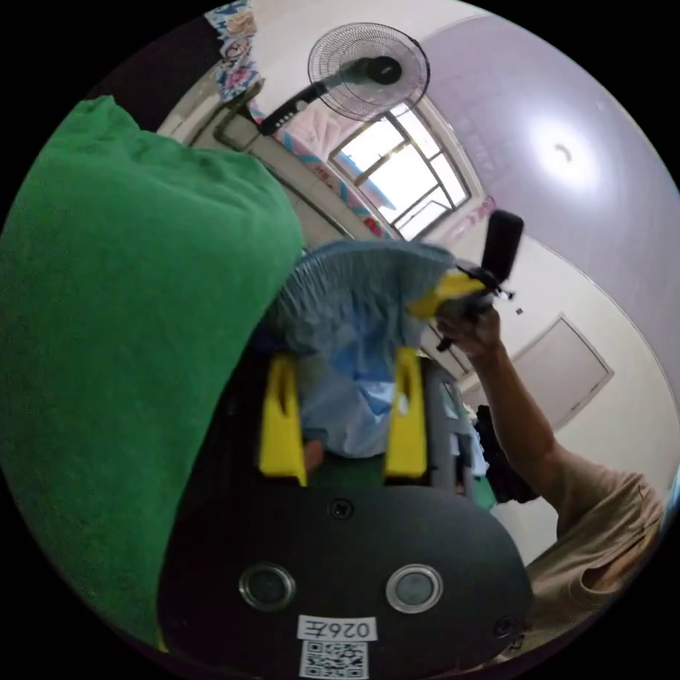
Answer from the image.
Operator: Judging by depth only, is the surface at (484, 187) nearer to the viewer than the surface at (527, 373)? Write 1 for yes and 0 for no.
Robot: 0
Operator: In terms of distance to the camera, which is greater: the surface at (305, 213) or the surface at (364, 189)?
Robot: The surface at (364, 189)
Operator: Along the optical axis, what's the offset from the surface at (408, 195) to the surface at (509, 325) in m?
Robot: -0.42 m
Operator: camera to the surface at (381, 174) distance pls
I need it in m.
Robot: 2.65 m
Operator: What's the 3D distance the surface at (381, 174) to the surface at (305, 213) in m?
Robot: 2.60 m
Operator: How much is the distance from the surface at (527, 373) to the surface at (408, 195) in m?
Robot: 3.34 m
